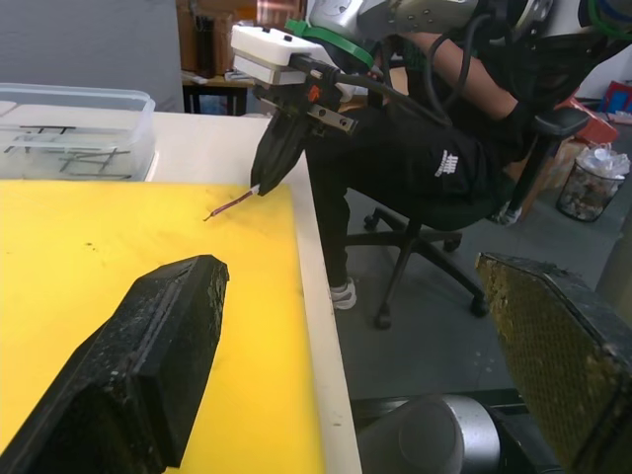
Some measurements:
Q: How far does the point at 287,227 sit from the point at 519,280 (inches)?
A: 10.1
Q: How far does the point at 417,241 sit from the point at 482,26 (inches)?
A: 42.4
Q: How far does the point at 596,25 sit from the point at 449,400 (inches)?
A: 13.2
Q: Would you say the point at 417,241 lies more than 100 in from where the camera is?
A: No.
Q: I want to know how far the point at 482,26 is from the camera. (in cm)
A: 30.9
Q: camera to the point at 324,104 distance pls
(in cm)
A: 29.9
